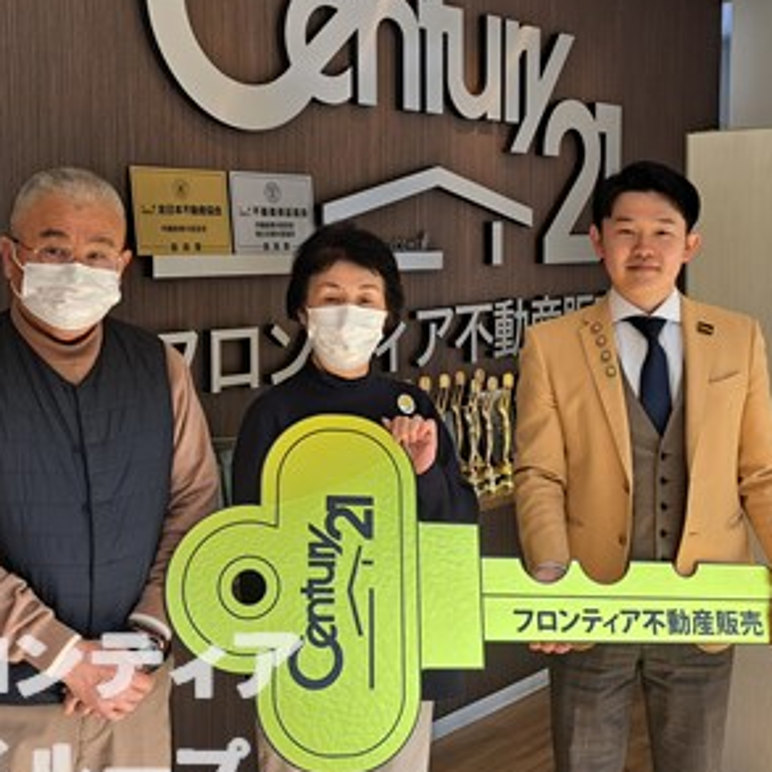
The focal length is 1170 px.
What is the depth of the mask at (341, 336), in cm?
194.0
